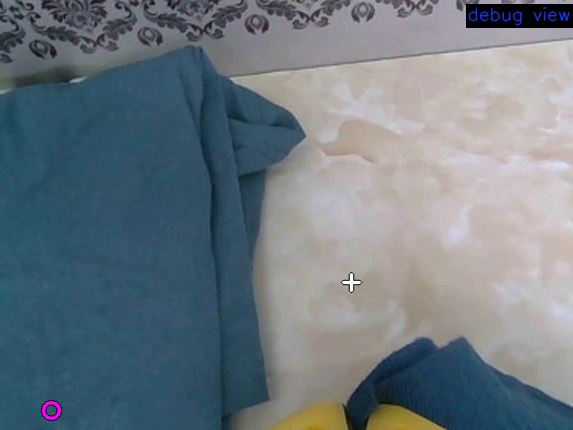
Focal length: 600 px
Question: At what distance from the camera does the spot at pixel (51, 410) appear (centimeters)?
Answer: 26.3 centimeters.

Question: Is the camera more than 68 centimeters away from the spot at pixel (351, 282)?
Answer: No.

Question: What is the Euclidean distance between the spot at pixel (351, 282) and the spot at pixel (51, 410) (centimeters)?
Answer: 15.1 centimeters.

